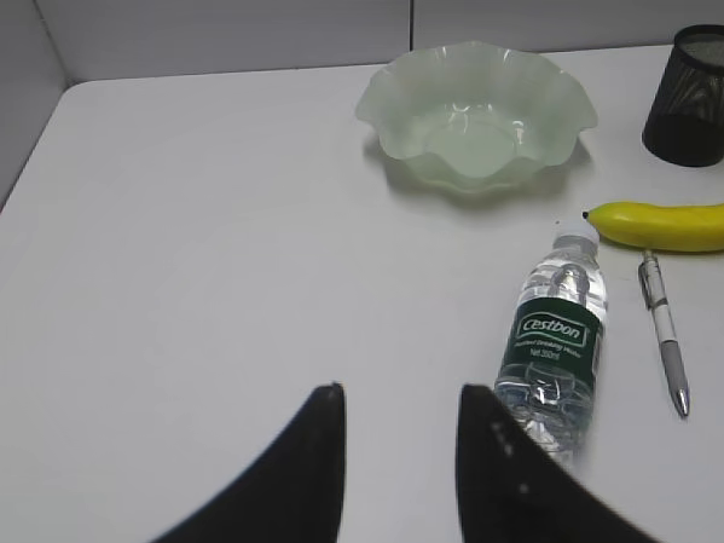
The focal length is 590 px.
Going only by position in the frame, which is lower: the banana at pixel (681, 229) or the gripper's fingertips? the gripper's fingertips
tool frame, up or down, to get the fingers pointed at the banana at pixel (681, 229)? down
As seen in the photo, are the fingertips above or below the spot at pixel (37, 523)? above
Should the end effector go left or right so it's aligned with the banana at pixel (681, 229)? right
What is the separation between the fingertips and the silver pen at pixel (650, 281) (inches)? 15.7 in
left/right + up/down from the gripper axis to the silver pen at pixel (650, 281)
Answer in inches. right 7.9 in, down 4.0 in
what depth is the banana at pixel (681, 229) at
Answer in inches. 18.6 in
